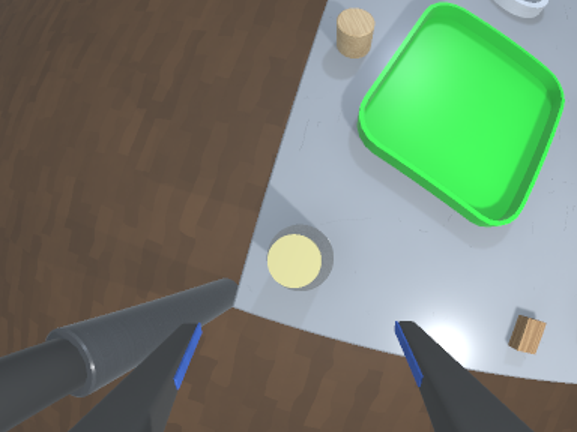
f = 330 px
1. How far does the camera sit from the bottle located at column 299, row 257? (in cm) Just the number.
18.3
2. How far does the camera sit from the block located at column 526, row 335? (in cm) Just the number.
25.6
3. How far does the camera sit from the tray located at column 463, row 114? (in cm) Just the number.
29.8
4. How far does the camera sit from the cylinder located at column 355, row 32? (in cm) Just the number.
27.7
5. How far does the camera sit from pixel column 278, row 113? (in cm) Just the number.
99.3
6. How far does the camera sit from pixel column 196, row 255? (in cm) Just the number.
98.9
